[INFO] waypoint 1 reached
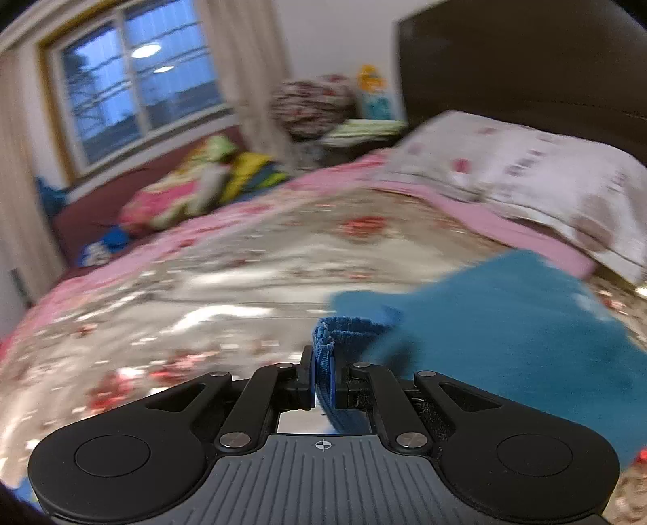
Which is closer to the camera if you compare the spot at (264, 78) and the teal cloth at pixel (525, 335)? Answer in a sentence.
The teal cloth at pixel (525, 335) is the nearer one.
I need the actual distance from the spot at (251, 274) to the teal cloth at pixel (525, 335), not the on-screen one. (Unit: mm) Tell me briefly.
Somewhere around 448 mm.
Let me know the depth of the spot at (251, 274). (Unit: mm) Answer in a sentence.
Its depth is about 529 mm.
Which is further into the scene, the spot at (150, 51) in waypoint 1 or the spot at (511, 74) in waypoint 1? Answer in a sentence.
I'd go with the spot at (150, 51) in waypoint 1.
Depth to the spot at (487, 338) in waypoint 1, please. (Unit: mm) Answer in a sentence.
The camera is 186 mm from the spot at (487, 338) in waypoint 1.
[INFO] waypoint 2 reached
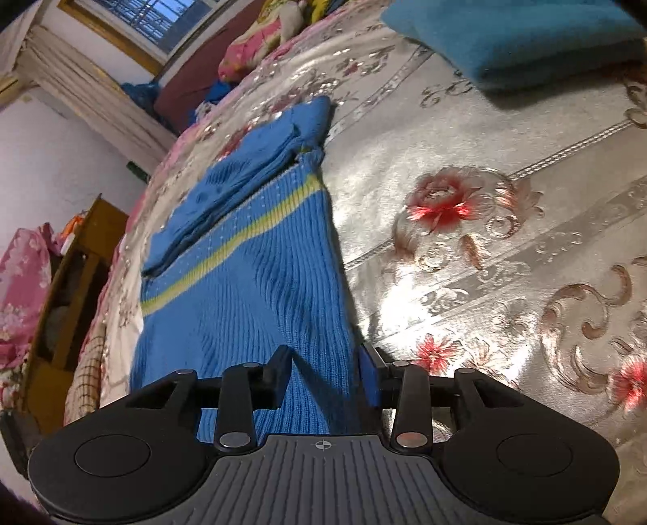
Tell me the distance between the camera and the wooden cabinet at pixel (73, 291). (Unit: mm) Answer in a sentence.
It's 1102 mm away.
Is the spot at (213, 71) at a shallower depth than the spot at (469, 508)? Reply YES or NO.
NO.
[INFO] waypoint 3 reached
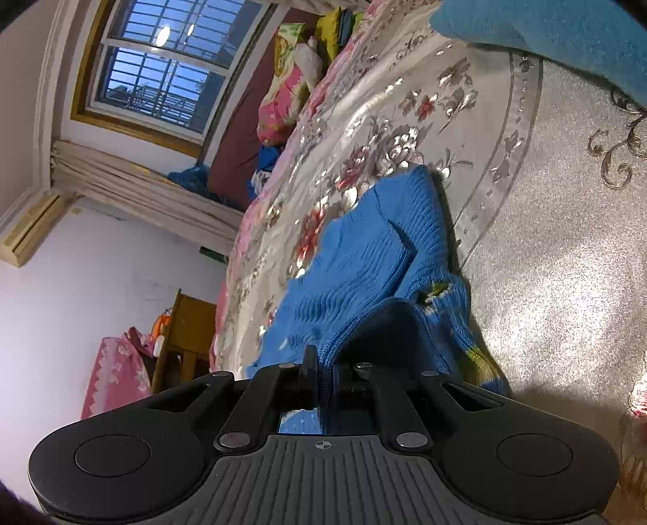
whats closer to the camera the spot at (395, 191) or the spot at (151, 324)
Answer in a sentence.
The spot at (395, 191) is closer.
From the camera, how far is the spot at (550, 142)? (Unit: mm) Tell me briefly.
130 mm, roughly.
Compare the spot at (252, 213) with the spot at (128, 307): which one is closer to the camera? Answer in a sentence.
The spot at (252, 213) is nearer.
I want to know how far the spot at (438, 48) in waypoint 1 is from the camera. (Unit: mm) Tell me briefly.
Maybe 806 mm.
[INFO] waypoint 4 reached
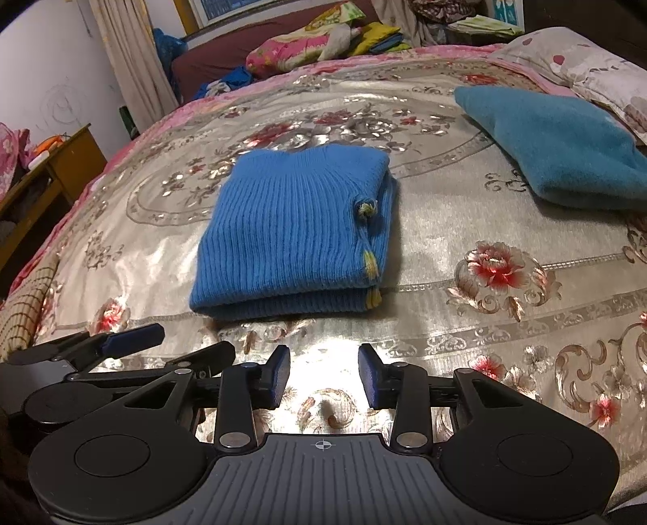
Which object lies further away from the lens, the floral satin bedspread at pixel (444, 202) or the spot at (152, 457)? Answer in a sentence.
The floral satin bedspread at pixel (444, 202) is more distant.
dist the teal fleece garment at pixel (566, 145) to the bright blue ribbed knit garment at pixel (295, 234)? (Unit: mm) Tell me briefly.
Best guess: 297 mm.
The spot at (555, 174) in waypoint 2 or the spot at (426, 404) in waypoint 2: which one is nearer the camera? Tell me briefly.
Going with the spot at (426, 404) in waypoint 2.
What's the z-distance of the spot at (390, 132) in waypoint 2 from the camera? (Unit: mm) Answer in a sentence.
Its depth is about 227 mm.
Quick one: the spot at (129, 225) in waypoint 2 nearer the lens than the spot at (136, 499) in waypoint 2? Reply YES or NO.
NO.
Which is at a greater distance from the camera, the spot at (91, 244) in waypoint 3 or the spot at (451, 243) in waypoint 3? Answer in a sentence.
It's the spot at (91, 244) in waypoint 3.
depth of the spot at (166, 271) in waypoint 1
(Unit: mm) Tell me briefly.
629 mm from the camera.
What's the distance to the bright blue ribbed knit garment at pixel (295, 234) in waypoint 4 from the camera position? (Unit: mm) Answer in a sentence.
It's 225 mm away.
